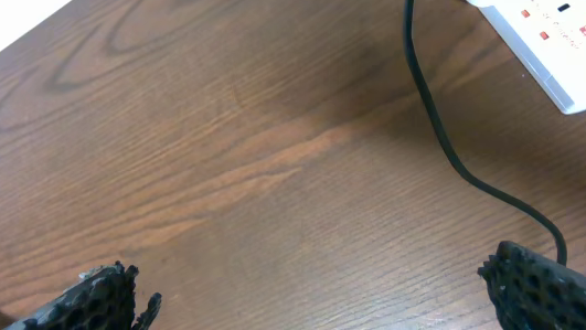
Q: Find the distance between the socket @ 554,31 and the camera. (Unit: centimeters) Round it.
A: around 25 centimeters
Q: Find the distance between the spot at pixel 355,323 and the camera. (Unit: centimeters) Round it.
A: around 28 centimeters
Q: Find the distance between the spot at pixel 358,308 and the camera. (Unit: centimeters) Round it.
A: around 28 centimeters
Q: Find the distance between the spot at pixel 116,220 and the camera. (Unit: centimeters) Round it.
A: around 37 centimeters
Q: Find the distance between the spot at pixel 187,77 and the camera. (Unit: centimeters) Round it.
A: around 38 centimeters
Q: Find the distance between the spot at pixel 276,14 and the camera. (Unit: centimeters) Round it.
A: around 36 centimeters
